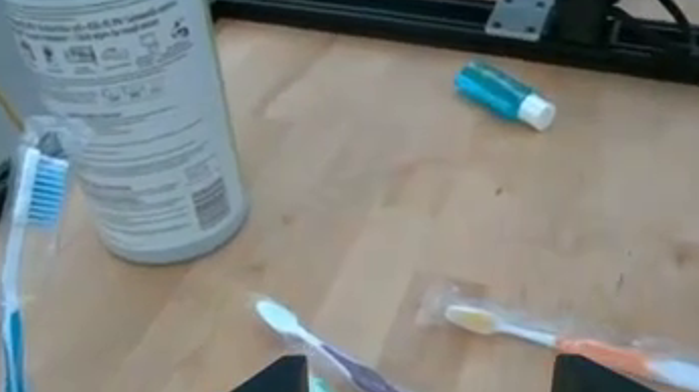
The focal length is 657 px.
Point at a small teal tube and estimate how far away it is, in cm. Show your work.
Position in the image: (501, 92)
Edge pixels: (460, 71), (550, 122)
Span in the image = √((550 - 460)² + (122 - 71)²) = 103 px
Real span ≈ 8.8 cm
Depth = focal length × real span / span in the image = 657 × 8.8 / 103 = 56.1 cm
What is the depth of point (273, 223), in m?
0.458
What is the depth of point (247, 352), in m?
0.381
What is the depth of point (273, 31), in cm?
65.5
